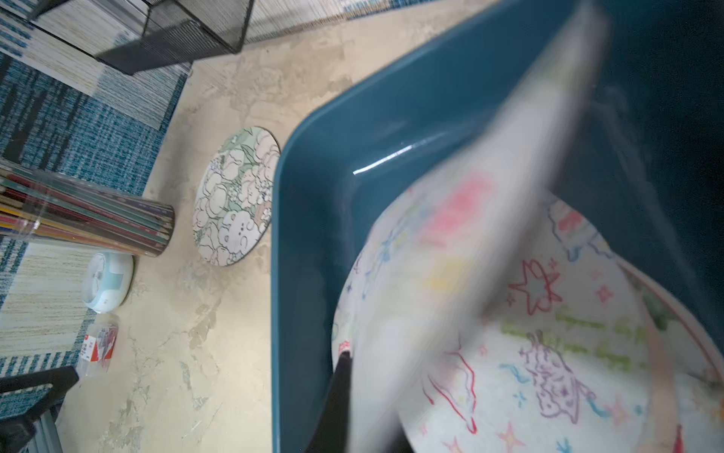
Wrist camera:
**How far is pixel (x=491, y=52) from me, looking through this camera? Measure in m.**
0.164 m

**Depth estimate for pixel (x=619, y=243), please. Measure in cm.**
14.7 cm

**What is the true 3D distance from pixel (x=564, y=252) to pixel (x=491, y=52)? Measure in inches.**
4.9 in

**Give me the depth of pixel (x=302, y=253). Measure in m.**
0.199 m

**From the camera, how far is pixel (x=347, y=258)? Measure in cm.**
23.1 cm

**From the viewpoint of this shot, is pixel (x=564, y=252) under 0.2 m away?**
yes

